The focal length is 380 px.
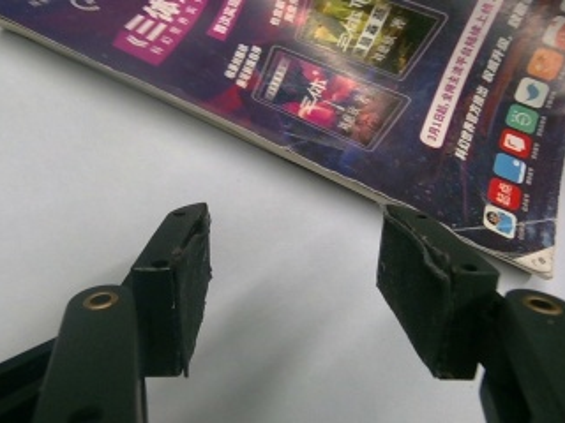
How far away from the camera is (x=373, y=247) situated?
14.9 cm

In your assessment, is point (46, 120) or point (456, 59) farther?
point (456, 59)

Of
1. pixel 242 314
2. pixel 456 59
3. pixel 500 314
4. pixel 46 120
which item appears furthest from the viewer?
pixel 456 59

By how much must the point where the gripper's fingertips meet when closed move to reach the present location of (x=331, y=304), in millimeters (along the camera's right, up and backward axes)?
(14, -24, -19)

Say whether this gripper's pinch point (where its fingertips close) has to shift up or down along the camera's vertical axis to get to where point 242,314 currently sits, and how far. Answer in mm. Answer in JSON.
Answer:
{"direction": "down", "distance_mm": 26}

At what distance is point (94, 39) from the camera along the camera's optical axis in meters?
0.17

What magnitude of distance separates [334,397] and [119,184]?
0.346 ft

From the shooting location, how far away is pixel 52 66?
0.17 metres

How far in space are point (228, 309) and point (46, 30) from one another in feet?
0.50

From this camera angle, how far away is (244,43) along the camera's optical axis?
189 millimetres

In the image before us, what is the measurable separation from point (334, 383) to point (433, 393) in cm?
3.2

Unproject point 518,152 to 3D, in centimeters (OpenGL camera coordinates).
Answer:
(10.7, 2.7, -18.1)

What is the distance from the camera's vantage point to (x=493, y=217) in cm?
16.0

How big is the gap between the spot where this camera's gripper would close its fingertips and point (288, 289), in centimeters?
2.7

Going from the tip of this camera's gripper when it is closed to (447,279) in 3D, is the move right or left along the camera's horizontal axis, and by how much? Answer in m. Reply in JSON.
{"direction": "right", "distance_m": 0.025}

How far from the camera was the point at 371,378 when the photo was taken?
0.12 meters

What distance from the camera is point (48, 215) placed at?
129 mm

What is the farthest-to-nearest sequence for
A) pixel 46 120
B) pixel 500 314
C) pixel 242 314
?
pixel 46 120, pixel 242 314, pixel 500 314

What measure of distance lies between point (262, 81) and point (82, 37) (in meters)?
0.09

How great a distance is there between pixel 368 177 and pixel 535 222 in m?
0.07

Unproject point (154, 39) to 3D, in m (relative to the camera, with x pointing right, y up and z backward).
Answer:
(-0.061, 0.082, -0.178)

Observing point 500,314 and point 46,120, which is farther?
point 46,120

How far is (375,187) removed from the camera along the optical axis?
6.14 inches

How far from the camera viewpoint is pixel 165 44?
17.8 centimetres

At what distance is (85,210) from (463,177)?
0.15m

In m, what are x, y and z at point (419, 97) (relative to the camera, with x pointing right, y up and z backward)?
(0.065, 0.055, -0.188)

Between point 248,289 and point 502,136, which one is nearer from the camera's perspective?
point 248,289
